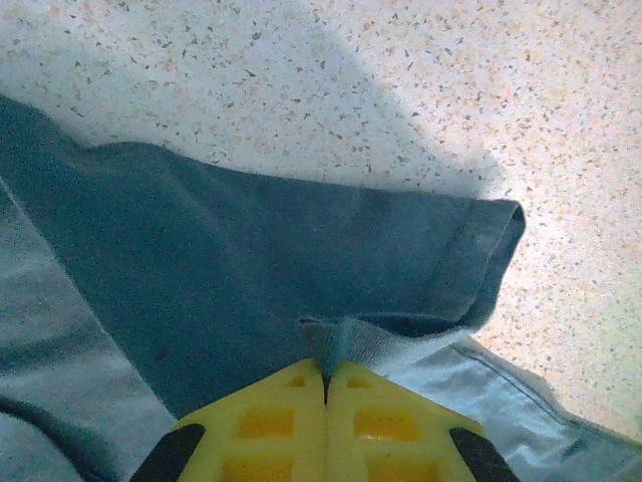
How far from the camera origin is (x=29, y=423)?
0.157 meters

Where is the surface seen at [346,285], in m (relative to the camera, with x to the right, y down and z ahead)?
(0.014, 0.025, 0.214)

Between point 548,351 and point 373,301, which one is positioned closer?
point 373,301

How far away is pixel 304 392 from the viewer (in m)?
0.075

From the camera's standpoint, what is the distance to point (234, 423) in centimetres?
6.5

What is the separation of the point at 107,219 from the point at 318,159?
3.87 inches

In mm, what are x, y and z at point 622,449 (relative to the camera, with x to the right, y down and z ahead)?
(269, 186, 346)

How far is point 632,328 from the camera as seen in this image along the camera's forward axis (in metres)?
0.332

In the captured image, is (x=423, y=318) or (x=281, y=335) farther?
(x=423, y=318)

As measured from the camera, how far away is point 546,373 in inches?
11.61

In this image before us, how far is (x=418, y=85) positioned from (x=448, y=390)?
0.612 ft

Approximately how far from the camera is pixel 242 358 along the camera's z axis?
184 mm

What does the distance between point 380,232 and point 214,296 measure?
9.5 cm

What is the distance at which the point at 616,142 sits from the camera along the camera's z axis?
0.283 meters

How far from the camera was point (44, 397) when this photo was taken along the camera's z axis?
0.160 m

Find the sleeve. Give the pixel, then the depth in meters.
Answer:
[300, 241], 0.200 meters

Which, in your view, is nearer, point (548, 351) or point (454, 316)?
point (454, 316)

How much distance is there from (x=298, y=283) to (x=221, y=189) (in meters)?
0.062
